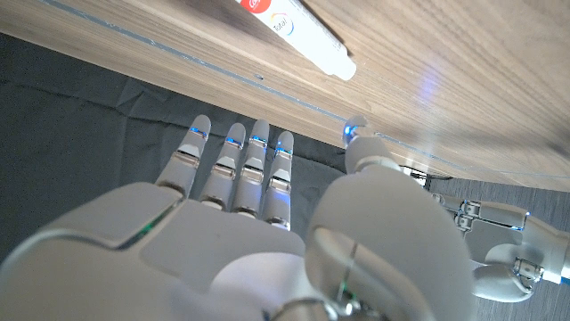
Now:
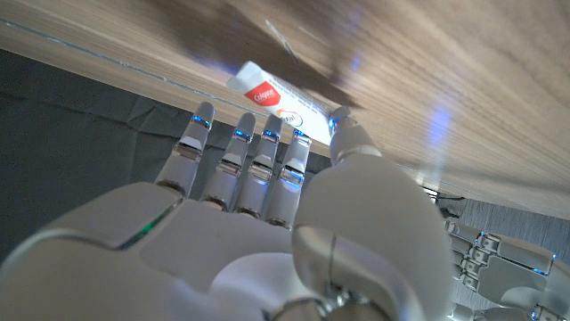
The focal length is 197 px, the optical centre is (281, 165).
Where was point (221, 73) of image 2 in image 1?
[206, 19]
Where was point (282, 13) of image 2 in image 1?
out of view
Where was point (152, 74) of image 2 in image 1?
[139, 36]
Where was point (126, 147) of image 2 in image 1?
[115, 133]
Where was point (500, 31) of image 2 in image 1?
out of view
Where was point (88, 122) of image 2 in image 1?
[75, 107]
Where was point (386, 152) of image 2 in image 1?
[373, 116]
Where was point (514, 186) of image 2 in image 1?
[495, 147]
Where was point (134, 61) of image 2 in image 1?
[119, 18]
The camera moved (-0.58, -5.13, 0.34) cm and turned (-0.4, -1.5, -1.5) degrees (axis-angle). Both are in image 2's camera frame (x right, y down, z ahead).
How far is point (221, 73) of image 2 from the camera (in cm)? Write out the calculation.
In image 1: (206, 19)
Lens distortion: small, but non-square pixels can throw off triangulation
Depth ≈ 18.6 cm
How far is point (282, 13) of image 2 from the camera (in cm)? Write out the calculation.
In image 1: out of view, so can't triangulate
Depth ≈ 9.1 cm
